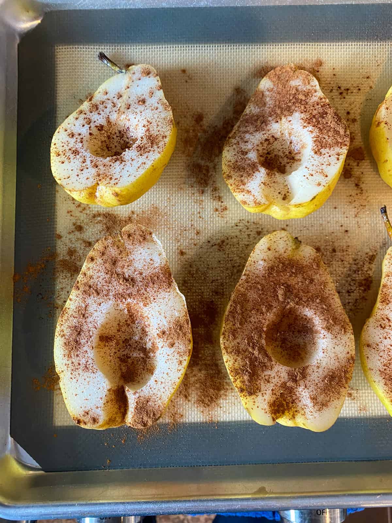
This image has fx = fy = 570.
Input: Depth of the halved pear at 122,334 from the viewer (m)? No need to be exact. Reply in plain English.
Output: From where the picture was taken, the halved pear at 122,334 is about 0.28 m away.
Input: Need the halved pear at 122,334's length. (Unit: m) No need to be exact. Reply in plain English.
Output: Taking its longest dimension, the halved pear at 122,334 measures about 0.10 m.
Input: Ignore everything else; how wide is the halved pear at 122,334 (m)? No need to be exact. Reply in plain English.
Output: The width across the halved pear at 122,334 works out to 0.06 m.
